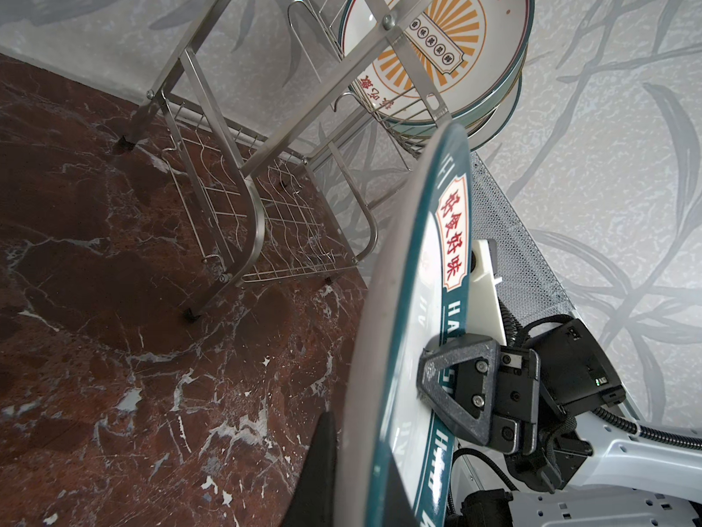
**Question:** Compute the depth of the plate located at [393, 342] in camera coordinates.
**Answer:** About 2.7 inches from the camera.

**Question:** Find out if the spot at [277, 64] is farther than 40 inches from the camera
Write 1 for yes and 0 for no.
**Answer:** 0

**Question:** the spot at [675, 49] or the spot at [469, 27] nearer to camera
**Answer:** The spot at [469, 27] is closer to the camera.

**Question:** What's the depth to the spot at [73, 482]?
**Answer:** It's 8.4 inches away.

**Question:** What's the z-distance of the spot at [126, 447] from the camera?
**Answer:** Approximately 9.7 inches.

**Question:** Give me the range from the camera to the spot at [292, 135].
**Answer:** It's roughly 10.5 inches from the lens.

